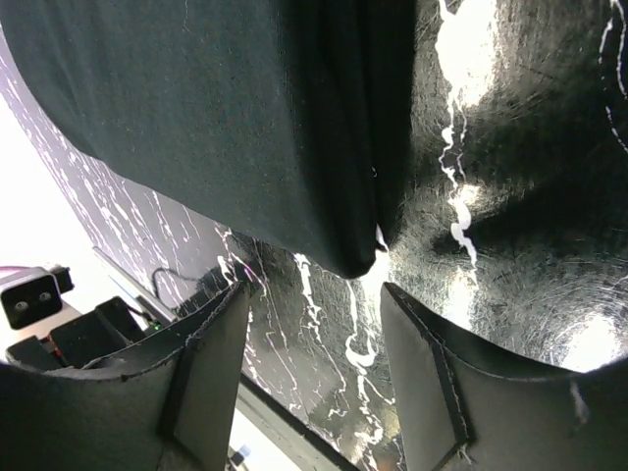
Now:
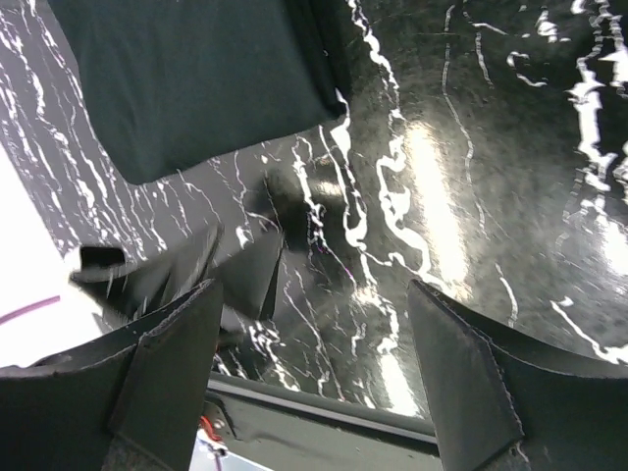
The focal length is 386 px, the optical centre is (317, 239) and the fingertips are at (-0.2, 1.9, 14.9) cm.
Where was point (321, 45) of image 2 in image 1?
[368, 160]
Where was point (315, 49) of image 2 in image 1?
[353, 172]
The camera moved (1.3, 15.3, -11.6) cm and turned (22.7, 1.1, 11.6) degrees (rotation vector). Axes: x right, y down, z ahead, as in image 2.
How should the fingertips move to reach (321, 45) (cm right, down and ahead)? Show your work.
Same point in image 1: (368, 160)
Lens distortion: small
Corrected for the turn = (368, 160) rotated by (-22.7, -1.1, -11.6) degrees = (359, 306)
Parallax in y = 306 − 45 = 261 px
Pixels from centre = 306 − 239 = 67 px
Depth = (focal length × move down − pixels from centre × move ahead) / parallax = (386 × 15.3 − 67 × (-11.6)) / 261 = (5905.8 − (-777.2)) / 261 = 6683 / 261 = 25.6 cm
Right of the camera = (x − centre x) × depth / focal length = (321 − 317) × 25.6 / 386 = 0.3 cm
Down from the camera = (y − centre y) × depth / focal length = (45 − 239) × 25.6 / 386 = -12.9 cm
From the fingertips = (right, down, depth) − fingertips = (0.3, -12.9, 25.6) − (-0.2, 1.9, 14.9) = (0.5, -14.8, 10.7) cm
If I closed now, would that point be between the fingertips? no
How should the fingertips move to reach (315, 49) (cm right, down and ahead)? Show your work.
Same point in image 1: (353, 172)
Lens distortion: small
Corrected for the turn = (353, 172) rotated by (-22.7, -1.1, -11.6) degrees = (347, 321)
Parallax in y = 321 − 49 = 272 px
Pixels from centre = 321 − 239 = 82 px
Depth = (focal length × move down − pixels from centre × move ahead) / parallax = (386 × 15.3 − 82 × (-11.6)) / 272 = (5905.8 − (-951.2)) / 272 = 6857 / 272 = 25.2 cm
Right of the camera = (x − centre x) × depth / focal length = (315 − 317) × 25.2 / 386 = -0.1 cm
Down from the camera = (y − centre y) × depth / focal length = (49 − 239) × 25.2 / 386 = -12.4 cm
From the fingertips = (right, down, depth) − fingertips = (-0.1, -12.4, 25.2) − (-0.2, 1.9, 14.9) = (0.1, -14.3, 10.3) cm
If I closed now, would that point be between the fingertips? no
